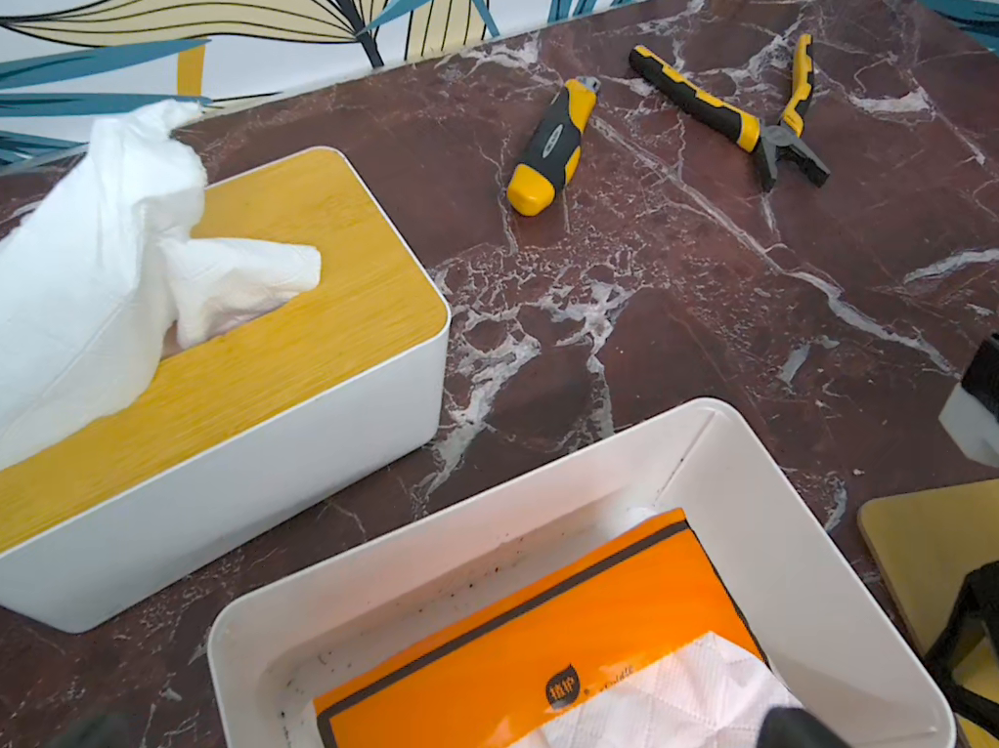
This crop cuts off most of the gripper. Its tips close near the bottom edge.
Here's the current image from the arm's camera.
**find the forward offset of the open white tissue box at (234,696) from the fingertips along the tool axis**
3.4in

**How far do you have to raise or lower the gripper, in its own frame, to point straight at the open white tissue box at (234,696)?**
down by 4.1in

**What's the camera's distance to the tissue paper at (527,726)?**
8.4in

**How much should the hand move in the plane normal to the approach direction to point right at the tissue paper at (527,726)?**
right by 1.1in and down by 4.2in

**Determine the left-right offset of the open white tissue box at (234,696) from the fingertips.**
left by 2.7in

